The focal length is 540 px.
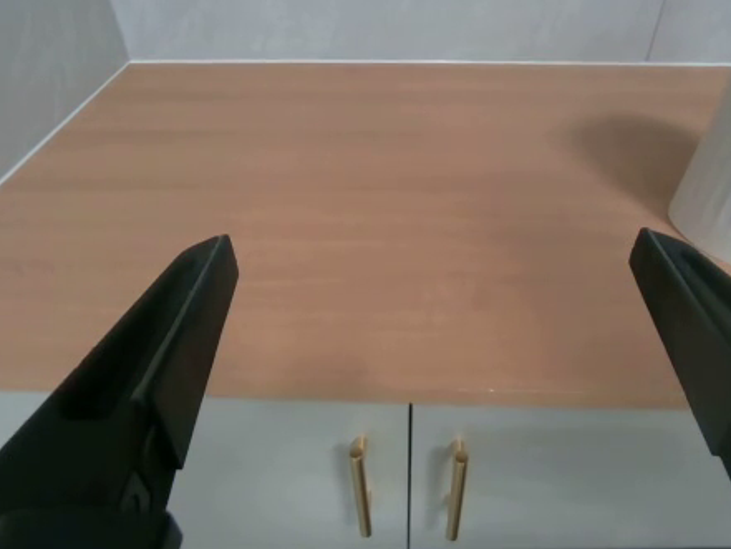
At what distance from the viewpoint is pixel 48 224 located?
524 millimetres

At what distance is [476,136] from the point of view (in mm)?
636

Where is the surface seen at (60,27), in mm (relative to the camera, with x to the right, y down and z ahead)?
(-370, -300, 679)

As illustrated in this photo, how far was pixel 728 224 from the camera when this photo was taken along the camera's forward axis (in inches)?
17.25

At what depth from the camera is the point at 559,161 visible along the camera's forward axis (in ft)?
1.923

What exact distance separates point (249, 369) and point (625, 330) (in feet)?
0.915

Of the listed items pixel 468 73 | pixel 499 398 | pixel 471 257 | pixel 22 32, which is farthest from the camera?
pixel 468 73

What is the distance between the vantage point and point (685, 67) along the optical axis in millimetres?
775

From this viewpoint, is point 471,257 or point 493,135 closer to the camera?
point 471,257

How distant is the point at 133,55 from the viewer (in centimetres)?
85.3

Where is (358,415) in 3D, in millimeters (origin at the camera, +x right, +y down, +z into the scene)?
(-4, 99, 383)

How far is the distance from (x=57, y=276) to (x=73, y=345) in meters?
0.091

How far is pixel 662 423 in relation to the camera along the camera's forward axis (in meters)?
0.360

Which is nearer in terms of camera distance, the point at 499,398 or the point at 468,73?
the point at 499,398

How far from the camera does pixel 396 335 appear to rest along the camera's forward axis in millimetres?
406

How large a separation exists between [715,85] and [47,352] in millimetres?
843

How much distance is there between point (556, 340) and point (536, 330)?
1.6 cm

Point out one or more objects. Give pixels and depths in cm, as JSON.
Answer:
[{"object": "cabinet doors", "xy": [564, 466], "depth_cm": 41.3}]
